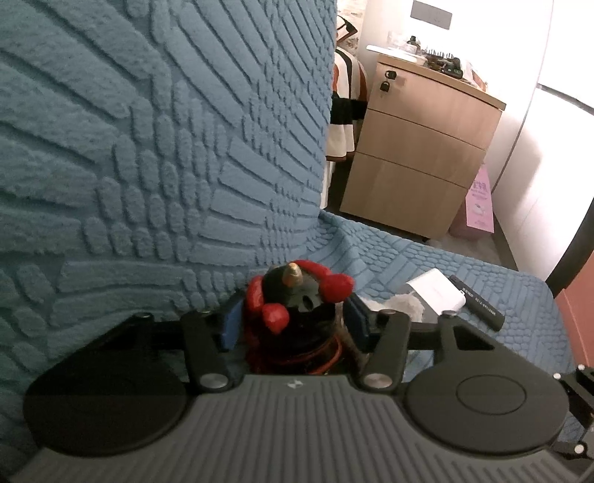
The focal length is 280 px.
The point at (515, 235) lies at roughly 904 millimetres from the camera.
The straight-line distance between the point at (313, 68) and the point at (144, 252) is 177 millimetres.
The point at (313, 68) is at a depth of 183 millimetres.
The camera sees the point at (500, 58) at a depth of 779 millimetres.
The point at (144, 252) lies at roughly 80 millimetres from the camera.
